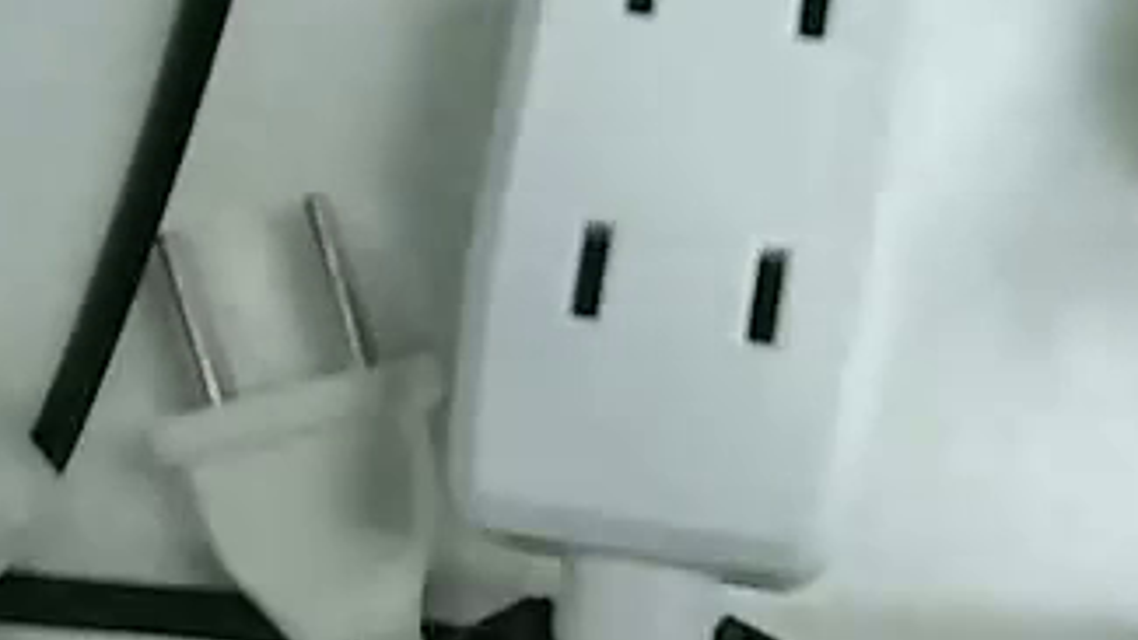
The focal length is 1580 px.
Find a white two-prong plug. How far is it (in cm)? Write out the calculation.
Location: (313, 473)
Edge pixels: (159, 430), (428, 430)
Apparent span = 428 − 159 = 269 px
Real span ≈ 2.3 cm
Depth = focal length × real span ÷ apparent span = 1580 × 2.3 ÷ 269 = 13.5 cm
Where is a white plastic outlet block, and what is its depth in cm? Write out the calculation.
Location: (670, 313)
Edge pixels: (485, 198), (878, 246)
Apparent span = √((878 − 485)² + (246 − 198)²) = 396 px
Real span ≈ 2.9 cm
Depth = focal length × real span ÷ apparent span = 1580 × 2.9 ÷ 396 = 11.6 cm
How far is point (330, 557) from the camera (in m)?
0.136
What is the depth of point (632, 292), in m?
0.114
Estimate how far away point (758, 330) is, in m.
0.115
